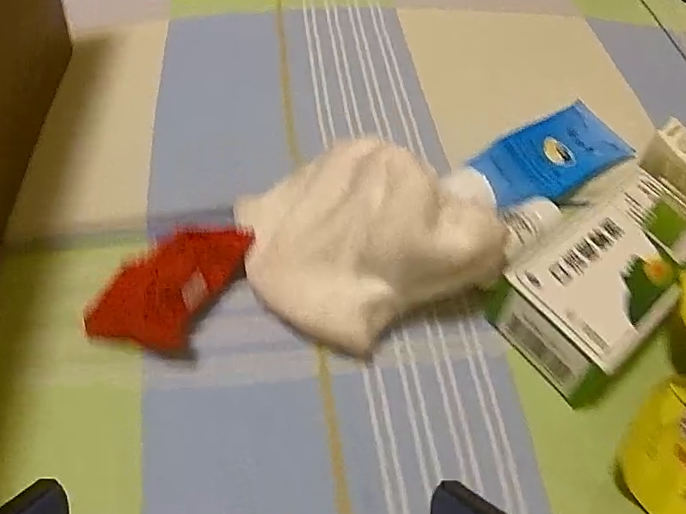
<question>How wide is the white cloth, for grasping purposes? [centimetres]</question>
<answer>8.2</answer>
<question>Distance between the small blue packet at pixel x=556, y=154 and the white cloth at pixel x=360, y=235 please
[centimetres]</question>
<answer>14.1</answer>
<question>What's the depth of the small blue packet at pixel x=556, y=154 in this frame? [centimetres]</question>
<answer>28.8</answer>
